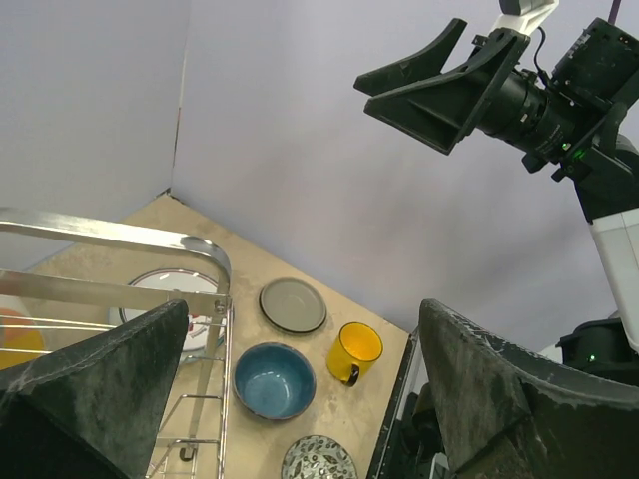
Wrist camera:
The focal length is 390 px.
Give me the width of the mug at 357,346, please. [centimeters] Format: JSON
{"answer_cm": 7.9}

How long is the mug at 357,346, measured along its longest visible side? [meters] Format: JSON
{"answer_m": 0.113}

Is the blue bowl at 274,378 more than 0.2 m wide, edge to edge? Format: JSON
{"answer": false}

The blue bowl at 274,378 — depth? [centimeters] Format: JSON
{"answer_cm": 70.4}

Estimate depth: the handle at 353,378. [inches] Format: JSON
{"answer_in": 27.3}

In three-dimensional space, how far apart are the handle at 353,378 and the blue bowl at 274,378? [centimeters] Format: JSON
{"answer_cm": 14.5}

